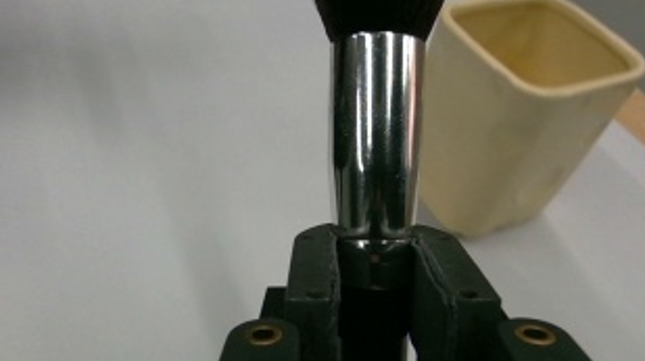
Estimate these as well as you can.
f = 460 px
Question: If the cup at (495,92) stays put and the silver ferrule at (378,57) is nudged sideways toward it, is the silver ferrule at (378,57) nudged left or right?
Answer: right

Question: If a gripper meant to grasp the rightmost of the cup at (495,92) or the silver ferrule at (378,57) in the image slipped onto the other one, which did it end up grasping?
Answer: the silver ferrule

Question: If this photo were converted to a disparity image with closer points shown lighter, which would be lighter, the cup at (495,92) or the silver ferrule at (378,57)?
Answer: the silver ferrule

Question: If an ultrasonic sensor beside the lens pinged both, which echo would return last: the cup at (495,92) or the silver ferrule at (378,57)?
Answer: the cup

